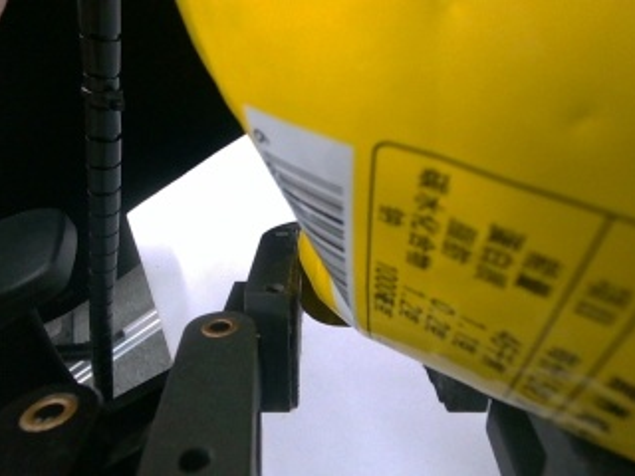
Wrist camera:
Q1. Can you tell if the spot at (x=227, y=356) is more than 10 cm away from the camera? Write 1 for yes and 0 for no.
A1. 0

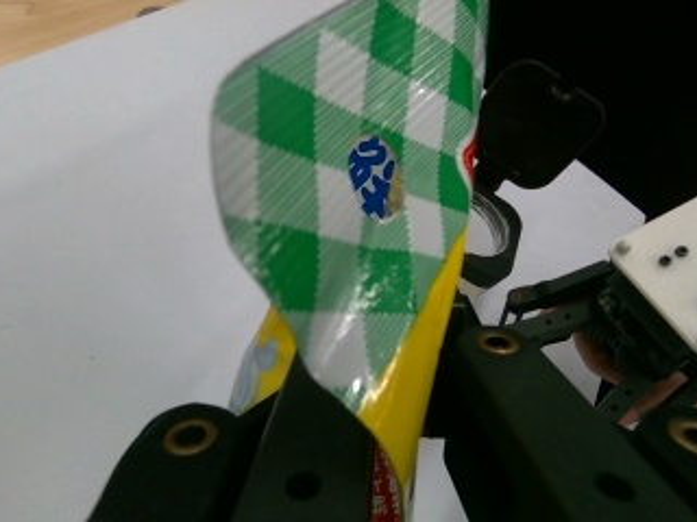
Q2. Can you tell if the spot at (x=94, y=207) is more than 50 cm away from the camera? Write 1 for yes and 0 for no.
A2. 0

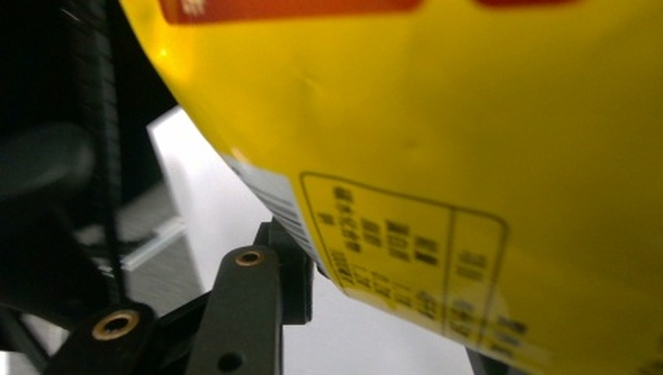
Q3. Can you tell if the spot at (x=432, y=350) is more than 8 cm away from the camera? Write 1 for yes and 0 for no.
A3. 1

